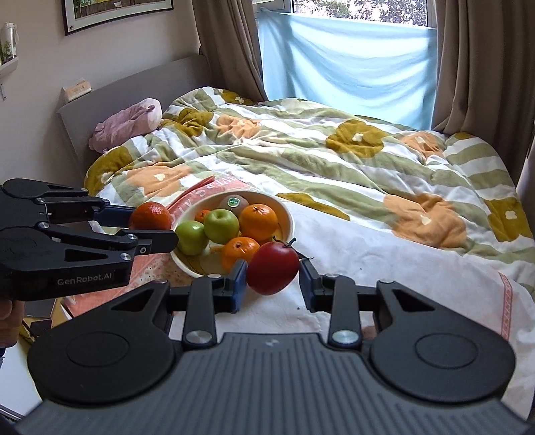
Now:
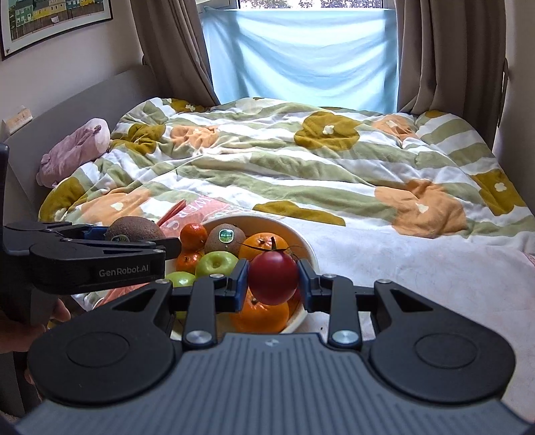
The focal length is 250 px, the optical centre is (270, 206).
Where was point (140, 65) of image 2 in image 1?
[197, 54]
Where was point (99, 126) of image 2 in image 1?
[152, 106]
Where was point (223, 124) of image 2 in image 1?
[266, 119]
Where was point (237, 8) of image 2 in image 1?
[291, 13]
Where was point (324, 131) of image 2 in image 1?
[354, 138]
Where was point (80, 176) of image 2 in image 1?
[130, 147]
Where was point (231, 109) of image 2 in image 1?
[276, 107]
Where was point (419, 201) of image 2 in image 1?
[425, 214]
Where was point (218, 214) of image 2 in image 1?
[235, 189]
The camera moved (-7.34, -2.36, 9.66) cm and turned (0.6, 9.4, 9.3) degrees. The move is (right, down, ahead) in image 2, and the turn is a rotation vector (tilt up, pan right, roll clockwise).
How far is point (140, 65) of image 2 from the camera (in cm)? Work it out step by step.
Same point in image 1: (197, 54)
Lens distortion: too large to triangulate
Depth ~ 128.2 cm
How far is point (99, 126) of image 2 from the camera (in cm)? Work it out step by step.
Same point in image 1: (152, 106)
Lens distortion: too large to triangulate
Depth ~ 85.8 cm
